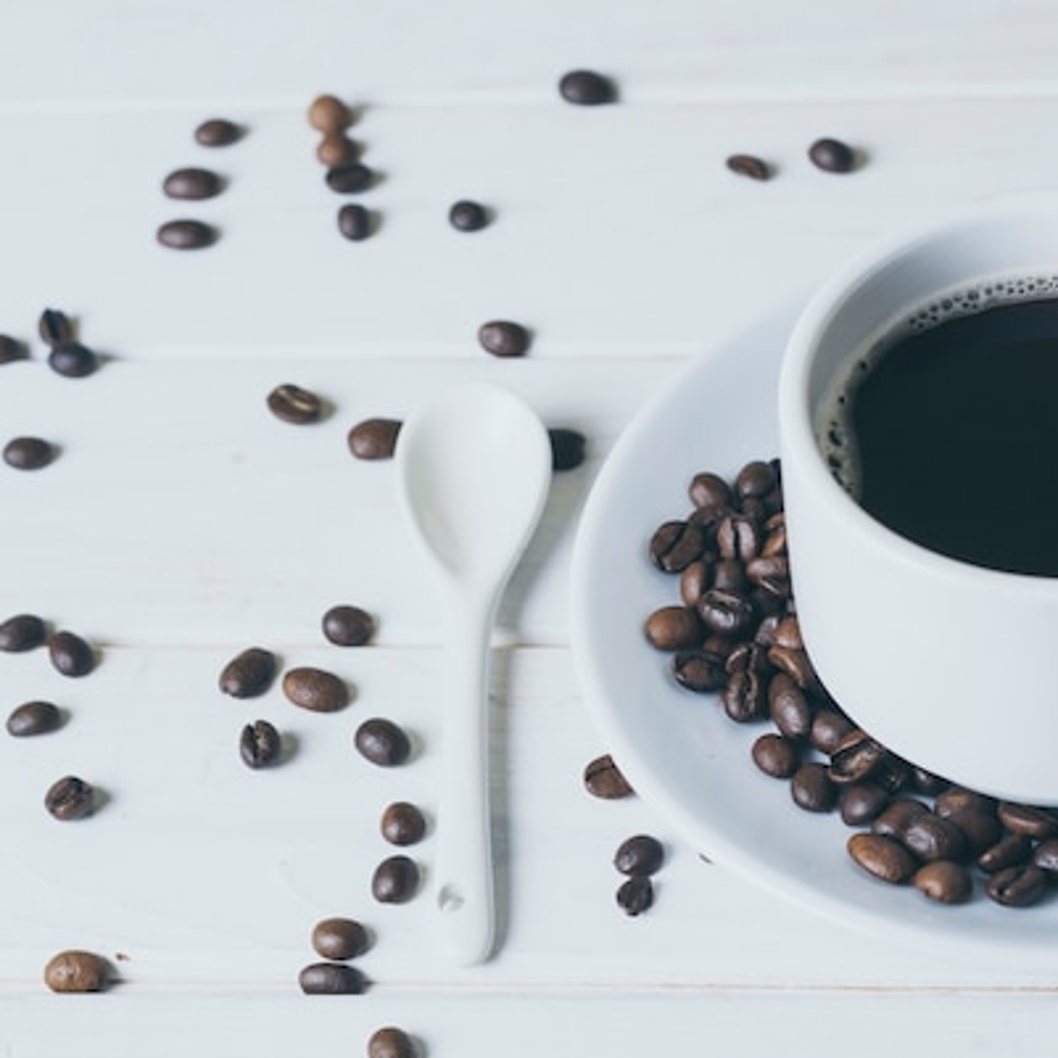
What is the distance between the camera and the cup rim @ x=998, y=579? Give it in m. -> About 0.464 metres
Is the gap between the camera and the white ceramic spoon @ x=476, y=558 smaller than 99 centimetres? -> Yes
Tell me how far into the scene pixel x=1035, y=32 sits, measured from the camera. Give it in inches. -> About 26.7 inches
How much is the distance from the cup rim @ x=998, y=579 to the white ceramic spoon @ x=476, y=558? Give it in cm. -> About 13.8 centimetres
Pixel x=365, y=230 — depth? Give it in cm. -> About 64.9 centimetres
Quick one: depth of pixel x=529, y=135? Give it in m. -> About 0.669 metres
